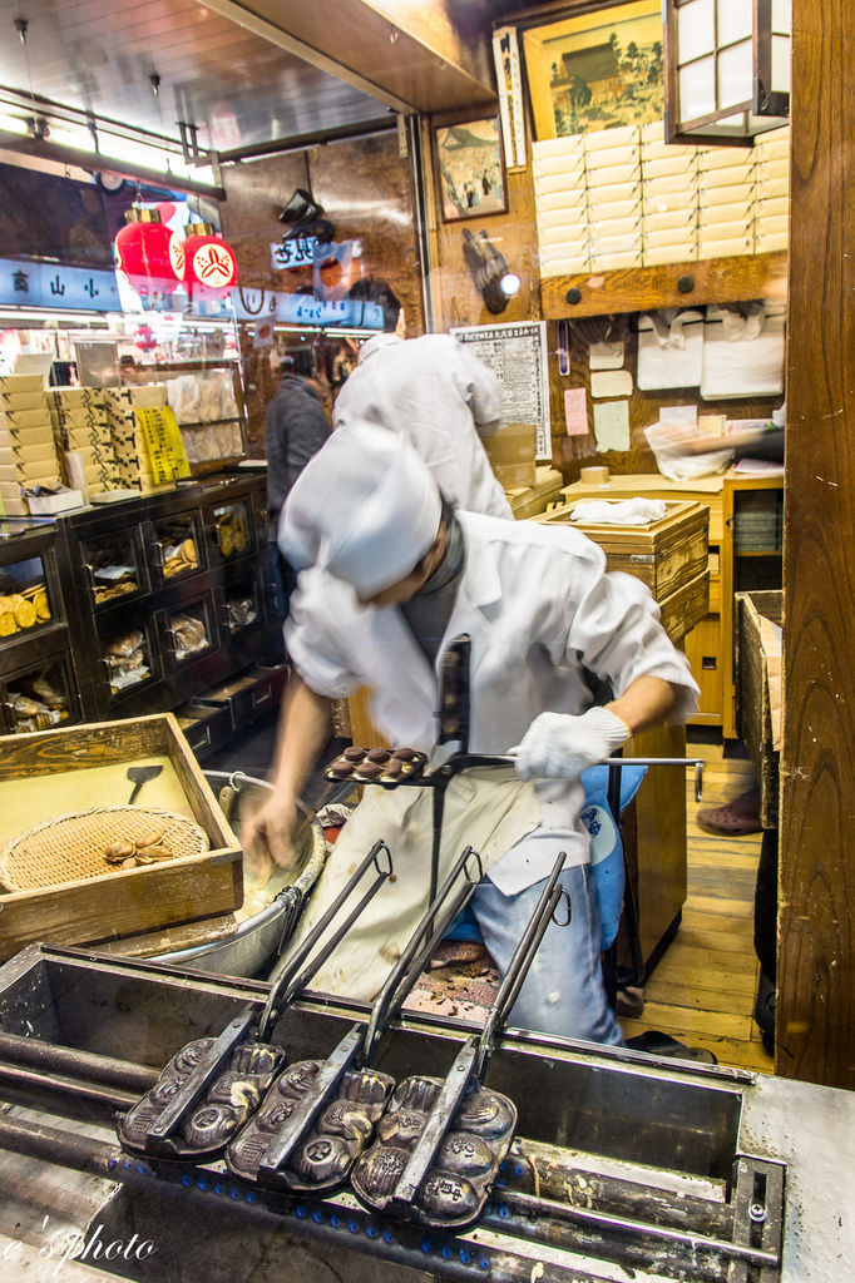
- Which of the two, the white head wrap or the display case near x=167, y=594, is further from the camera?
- The display case.
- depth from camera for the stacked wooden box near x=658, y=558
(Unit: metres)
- 2.41 m.
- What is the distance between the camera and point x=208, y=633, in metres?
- 2.90 m.
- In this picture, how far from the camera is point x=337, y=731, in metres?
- 2.41 m.
